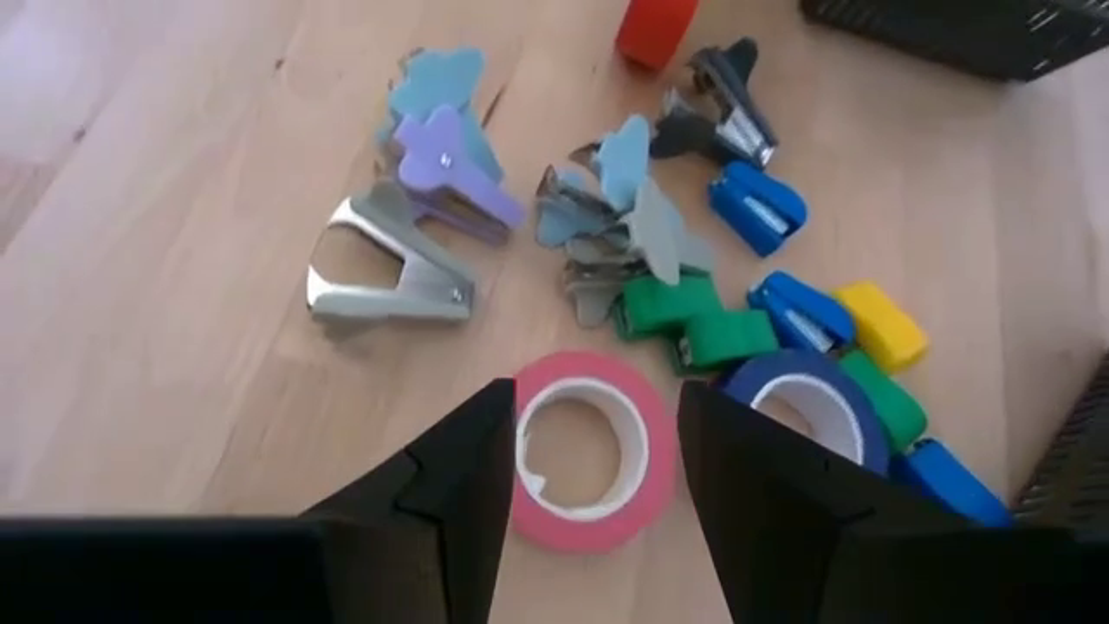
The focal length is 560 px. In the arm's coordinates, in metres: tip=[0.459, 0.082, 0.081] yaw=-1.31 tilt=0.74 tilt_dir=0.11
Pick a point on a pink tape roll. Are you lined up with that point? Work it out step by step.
Pink tape roll: at (586, 524)
Spot straight below the gripper: (546, 461)
Offset right in the picture ≈ 0.010 m
Offset up in the picture ≈ -0.020 m
Picture right, in the arm's axes = (cos(yaw), sin(yaw)) = (cos(-1.31), sin(-1.31)) = (0.258, -0.966)
Picture up, in the arm's axes = (-sin(yaw), cos(yaw)) = (0.966, 0.258)
Move = offset right × picture right + offset up × picture up = 0.010 × (0.258, -0.966) + (-0.020) × (0.966, 0.258) = (-0.017, -0.015) m
Target = tip + move = (0.459, 0.082) + (-0.017, -0.015) = (0.442, 0.067) m
Distance to move = √((-0.017)² + (-0.015)²) = 0.023 m
Lined up (within 0.02 m)? 0.023 ≥ 0.02, so no
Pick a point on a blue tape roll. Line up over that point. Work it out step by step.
Blue tape roll: at (815, 403)
Spot straight below the gripper: (546, 461)
Offset right in the picture ≈ 0.096 m
Offset up in the picture ≈ 0.021 m
Picture right, in the arm's axes = (cos(yaw), sin(yaw)) = (cos(-1.31), sin(-1.31)) = (0.258, -0.966)
Picture up, in the arm's axes = (-sin(yaw), cos(yaw)) = (0.966, 0.258)
Move = offset right × picture right + offset up × picture up = 0.096 × (0.258, -0.966) + 0.021 × (0.966, 0.258) = (0.045, -0.087) m
Target = tip + move = (0.459, 0.082) + (0.045, -0.087) = (0.504, -0.005) m
Distance to move = √(0.045² + (-0.087)²) = 0.098 m
Lined up to begin with (within 0.02 m)? 0.098 ≥ 0.02, so no
